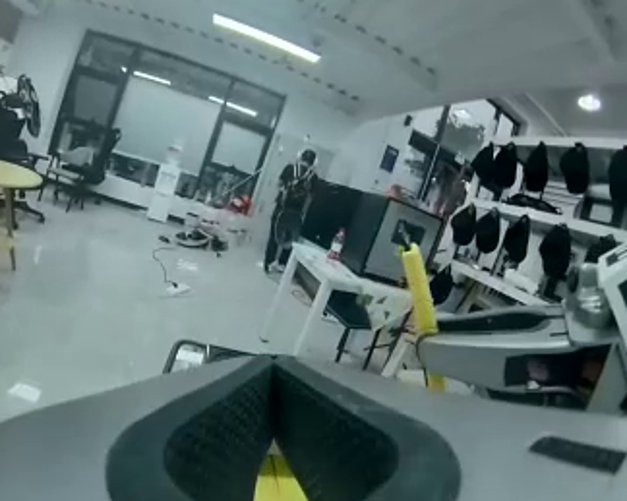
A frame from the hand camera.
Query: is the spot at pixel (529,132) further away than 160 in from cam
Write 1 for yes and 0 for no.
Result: 1
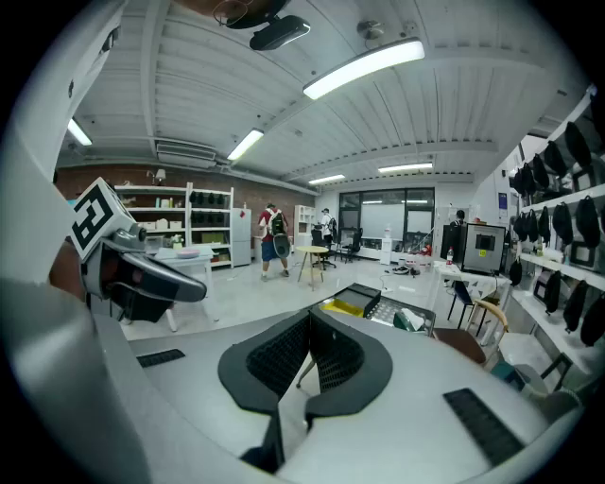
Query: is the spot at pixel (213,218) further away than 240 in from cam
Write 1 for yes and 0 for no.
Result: 0
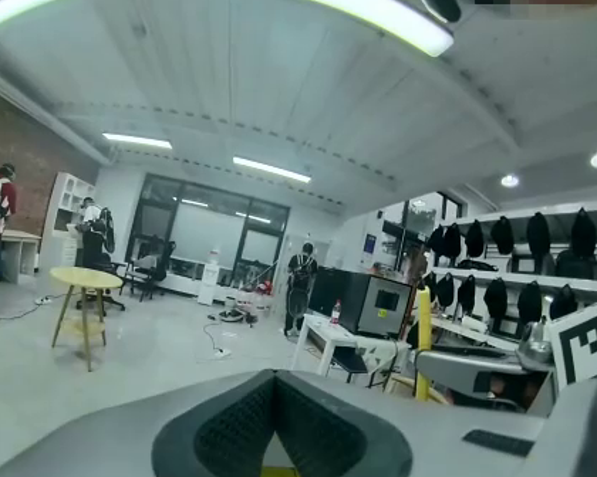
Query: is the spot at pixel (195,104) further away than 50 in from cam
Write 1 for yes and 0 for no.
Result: 1
